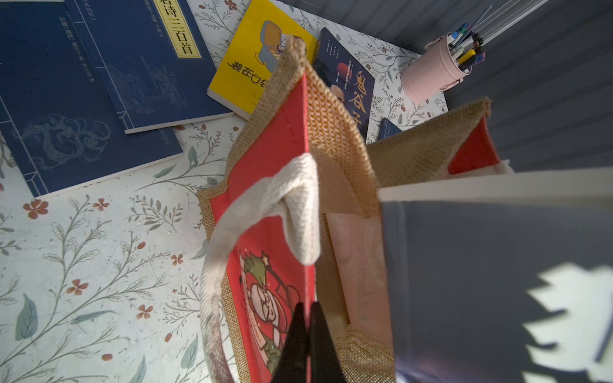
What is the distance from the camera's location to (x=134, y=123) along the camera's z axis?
234 millimetres

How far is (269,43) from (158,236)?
31.4 cm

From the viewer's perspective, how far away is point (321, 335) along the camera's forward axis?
0.073 m

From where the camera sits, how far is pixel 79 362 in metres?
0.197

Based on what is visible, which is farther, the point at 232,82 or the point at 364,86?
the point at 364,86

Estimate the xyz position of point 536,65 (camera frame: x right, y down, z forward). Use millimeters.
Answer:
(531, -273, 495)

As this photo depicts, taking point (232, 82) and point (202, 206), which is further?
point (232, 82)

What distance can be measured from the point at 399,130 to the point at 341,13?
0.269 metres

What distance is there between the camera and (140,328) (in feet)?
0.725

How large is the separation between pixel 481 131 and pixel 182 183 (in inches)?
11.62

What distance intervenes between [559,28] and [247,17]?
65.6 centimetres

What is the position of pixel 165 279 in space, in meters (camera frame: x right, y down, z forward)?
(-0.157, 0.092, 0.239)

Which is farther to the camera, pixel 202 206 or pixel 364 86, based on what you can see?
pixel 364 86

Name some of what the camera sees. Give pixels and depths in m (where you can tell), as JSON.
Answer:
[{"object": "pink pen cup", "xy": [431, 76], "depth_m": 0.487}, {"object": "white handle", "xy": [265, 198]}, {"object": "dark book", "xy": [465, 265]}]

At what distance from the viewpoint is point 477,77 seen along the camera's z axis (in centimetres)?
59.3

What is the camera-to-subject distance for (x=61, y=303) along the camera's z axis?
0.650 feet

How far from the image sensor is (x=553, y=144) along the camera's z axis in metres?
0.477

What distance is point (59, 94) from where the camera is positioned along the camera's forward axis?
0.716 ft
